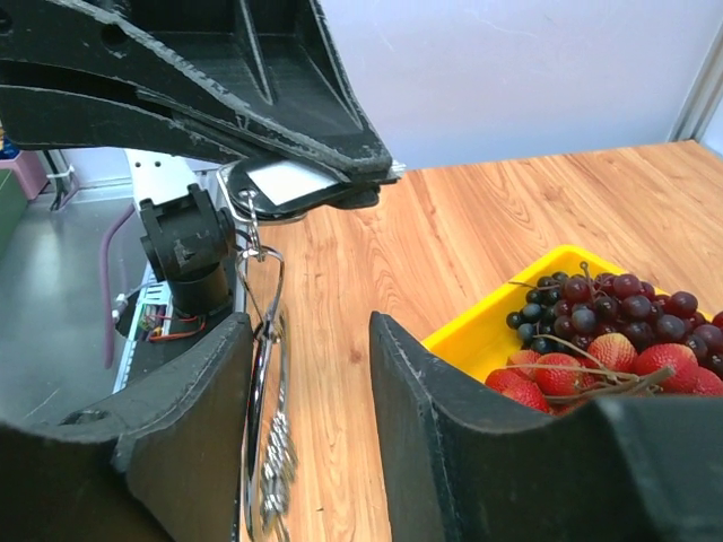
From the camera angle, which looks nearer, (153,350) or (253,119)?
(253,119)

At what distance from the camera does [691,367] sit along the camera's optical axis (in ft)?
1.164

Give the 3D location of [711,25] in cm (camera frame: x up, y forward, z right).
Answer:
(35.3, 74.2, 49.9)

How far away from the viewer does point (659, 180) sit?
0.732 meters

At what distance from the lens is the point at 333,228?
657 mm

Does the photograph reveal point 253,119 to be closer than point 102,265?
Yes

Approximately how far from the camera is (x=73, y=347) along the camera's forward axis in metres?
0.504

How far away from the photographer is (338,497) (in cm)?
39.5

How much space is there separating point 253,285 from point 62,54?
1.510 feet

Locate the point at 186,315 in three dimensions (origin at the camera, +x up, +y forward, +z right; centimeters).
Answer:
(-4.9, 52.0, -19.4)

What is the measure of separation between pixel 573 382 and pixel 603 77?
1.874 ft

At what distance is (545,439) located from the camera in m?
0.043

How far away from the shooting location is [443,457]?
6.5 cm

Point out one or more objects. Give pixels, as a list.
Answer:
- keyring (263, 372)
- keys (275, 475)

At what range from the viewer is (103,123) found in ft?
0.470

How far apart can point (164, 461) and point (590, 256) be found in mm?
524

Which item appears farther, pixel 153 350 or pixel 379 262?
pixel 379 262

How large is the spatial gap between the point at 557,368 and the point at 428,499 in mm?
354
